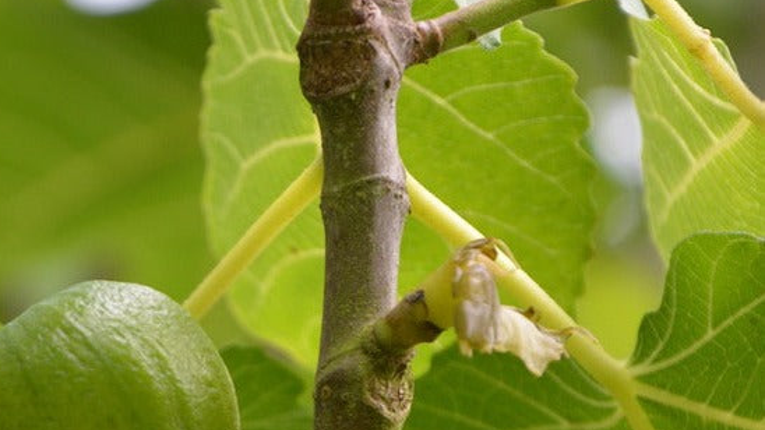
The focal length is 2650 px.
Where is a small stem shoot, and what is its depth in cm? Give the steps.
Position in the image: (256, 239)
Opposite edges: (190, 313), (323, 158)
Size in pixels = sqrt((323 - 190)^2 + (313 - 158)^2) = 204 px
True size ≈ 3.1 cm
Distance = focal length * true size / size in pixels = 2650 * 3.1 / 204 = 40.3 cm
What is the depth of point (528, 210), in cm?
42.3
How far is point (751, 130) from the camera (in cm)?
40.0
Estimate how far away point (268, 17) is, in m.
0.408
